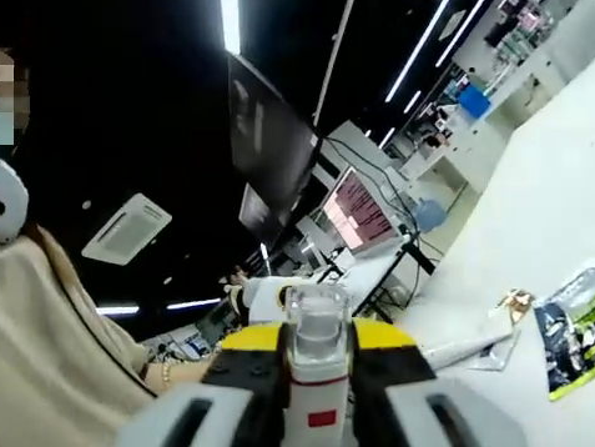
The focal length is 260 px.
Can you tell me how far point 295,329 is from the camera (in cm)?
10.0

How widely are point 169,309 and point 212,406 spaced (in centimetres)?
598.2

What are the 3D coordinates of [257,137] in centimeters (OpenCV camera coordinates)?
(-11.9, -24.7, 73.0)

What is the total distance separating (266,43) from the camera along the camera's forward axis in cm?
216.8

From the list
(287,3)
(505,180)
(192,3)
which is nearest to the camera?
(505,180)

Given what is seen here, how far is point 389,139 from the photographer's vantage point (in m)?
5.221

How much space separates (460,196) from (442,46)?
3.670 m

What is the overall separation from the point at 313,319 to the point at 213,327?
20.764 ft

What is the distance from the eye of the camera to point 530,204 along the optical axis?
0.393 m

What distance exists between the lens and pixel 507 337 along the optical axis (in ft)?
0.767

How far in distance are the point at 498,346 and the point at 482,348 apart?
2.8cm

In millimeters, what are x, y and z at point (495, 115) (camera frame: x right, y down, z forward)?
(2050, -1102, 1973)

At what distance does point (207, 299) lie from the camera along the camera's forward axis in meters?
5.669

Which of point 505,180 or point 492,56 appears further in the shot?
point 492,56

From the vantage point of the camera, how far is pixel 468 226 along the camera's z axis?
2.111 feet

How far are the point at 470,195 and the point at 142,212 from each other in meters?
4.080

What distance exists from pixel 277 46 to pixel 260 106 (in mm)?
2326

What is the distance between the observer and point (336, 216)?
895 mm

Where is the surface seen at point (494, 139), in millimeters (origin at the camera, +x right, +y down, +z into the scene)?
(1946, -814, 1959)

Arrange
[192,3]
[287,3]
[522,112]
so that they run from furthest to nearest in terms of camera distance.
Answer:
[522,112]
[287,3]
[192,3]

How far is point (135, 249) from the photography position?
279.7cm

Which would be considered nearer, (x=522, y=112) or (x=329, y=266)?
(x=329, y=266)
